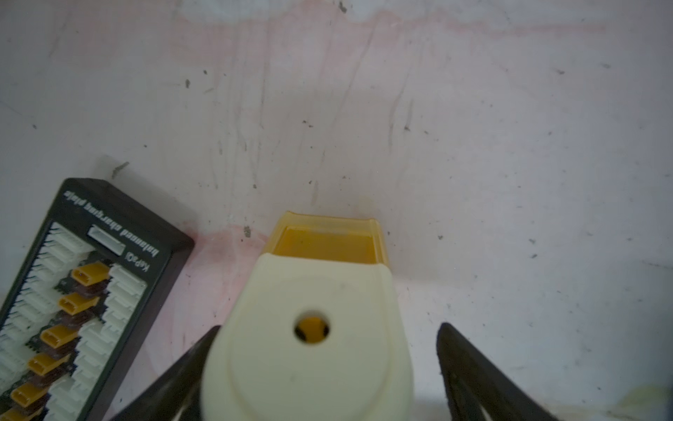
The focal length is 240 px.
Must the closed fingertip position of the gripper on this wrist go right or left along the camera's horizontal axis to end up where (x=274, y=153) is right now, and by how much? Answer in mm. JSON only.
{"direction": "left", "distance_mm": 32}

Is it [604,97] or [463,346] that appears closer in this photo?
[463,346]

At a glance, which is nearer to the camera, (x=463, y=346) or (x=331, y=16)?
(x=463, y=346)

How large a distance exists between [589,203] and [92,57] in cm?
28.8

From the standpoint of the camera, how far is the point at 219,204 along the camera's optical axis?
13.5 cm

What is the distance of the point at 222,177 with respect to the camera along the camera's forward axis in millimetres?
135

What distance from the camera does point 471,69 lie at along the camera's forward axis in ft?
0.415

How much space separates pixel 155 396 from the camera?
6.3 centimetres

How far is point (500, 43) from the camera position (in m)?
0.126

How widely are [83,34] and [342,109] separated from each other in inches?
6.16

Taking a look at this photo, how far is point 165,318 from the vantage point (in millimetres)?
139

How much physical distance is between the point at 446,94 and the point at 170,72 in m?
0.155

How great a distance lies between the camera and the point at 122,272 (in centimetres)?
12.1

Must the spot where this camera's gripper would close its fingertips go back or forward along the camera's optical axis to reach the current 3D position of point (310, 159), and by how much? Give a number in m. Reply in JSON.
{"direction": "forward", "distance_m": 0.037}

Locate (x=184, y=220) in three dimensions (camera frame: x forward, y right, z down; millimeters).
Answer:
(136, -85, 8)

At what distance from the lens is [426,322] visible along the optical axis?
13.1 centimetres

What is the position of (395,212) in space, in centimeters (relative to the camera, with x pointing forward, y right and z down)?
(13.1, 3.5, 0.4)

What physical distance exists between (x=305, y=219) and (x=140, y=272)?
0.284ft

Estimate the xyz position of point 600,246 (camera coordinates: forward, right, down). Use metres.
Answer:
(0.126, 0.144, 0.021)

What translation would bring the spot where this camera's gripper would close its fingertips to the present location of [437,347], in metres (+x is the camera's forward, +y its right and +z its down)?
(0.002, 0.043, 0.005)

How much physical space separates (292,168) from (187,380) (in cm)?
9.5

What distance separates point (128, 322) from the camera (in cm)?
12.1

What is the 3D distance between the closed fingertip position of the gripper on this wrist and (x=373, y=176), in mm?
77

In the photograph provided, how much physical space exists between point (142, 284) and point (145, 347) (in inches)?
1.87
